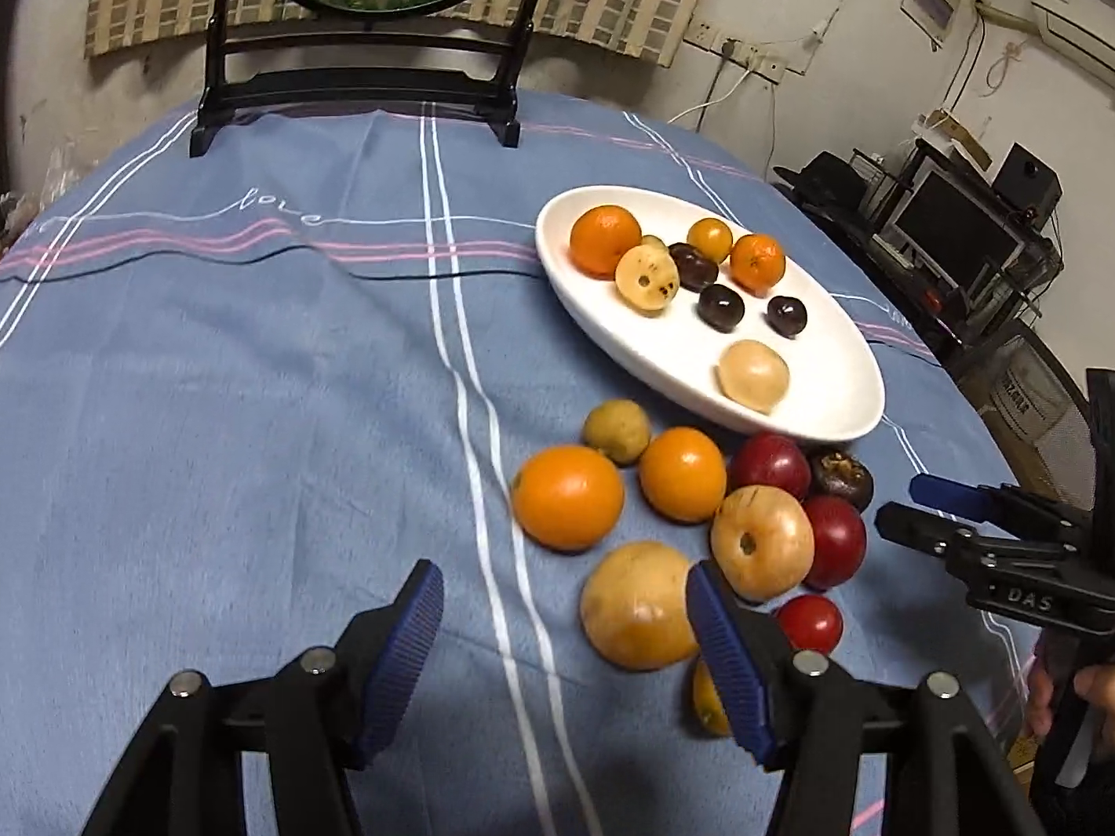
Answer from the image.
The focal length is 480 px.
Q: Going left to right through the image, is the monitor the first of the orange located at [569, 492] and the monitor you would count?
A: No
Q: Suppose a detector swapped the horizontal pixel positions of the orange located at [569, 492] and the monitor, with x growing rightward. Would the x-value it gives the monitor be too small or too large?
A: Too small
Q: Suppose you tipped the photo onto its side so its top edge faced right. Which of the orange located at [569, 492] or the monitor would sit nearer the left edge?
A: The orange
Q: To stretch a string straight from the camera to one object, which needs the longer string, the monitor or the orange located at [569, 492]?
A: The monitor
Q: Scanning the photo from top to bottom, do you reach the monitor after the orange located at [569, 492]?
A: No
Q: If something moved straight from the lens to each object at the same pace, which trip, to the orange located at [569, 492] or the monitor, would be slower?
A: The monitor
